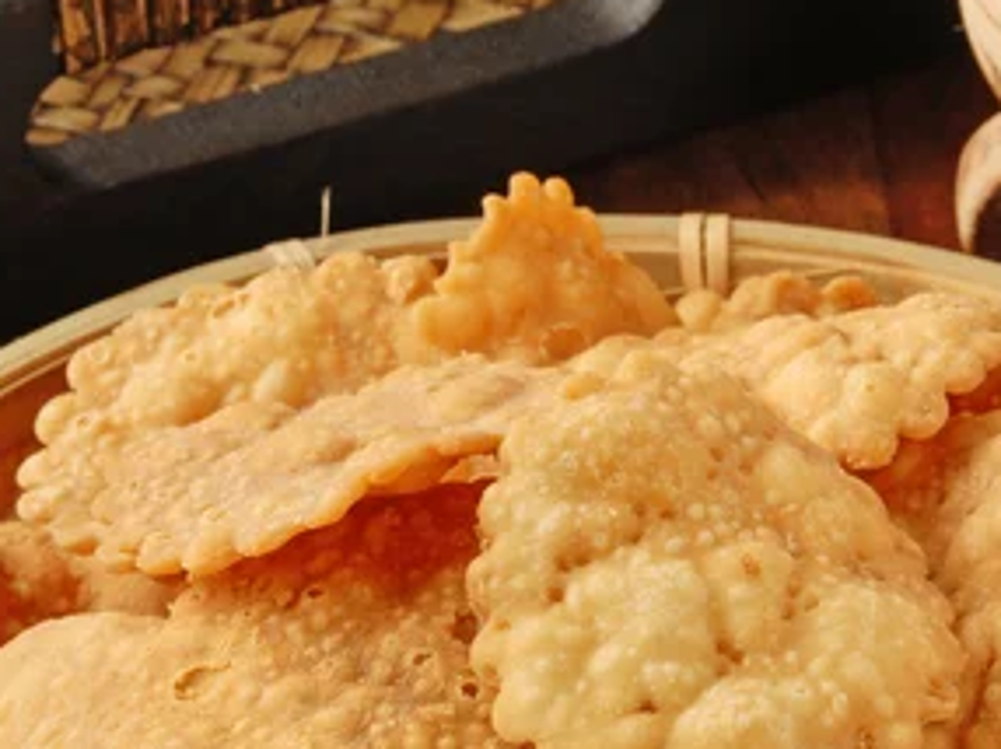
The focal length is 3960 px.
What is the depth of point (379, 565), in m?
0.606
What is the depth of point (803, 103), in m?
0.837
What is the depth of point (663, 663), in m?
0.572
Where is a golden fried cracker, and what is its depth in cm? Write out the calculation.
Location: (292, 467)
Opposite edges: (26, 516), (551, 383)
Apparent size = sqrt((551 - 26)^2 + (516 - 383)^2) = 542 px
True size ≈ 8.4 cm
Distance = focal length * true size / apparent size = 3960 * 8.4 / 542 = 61.4 cm
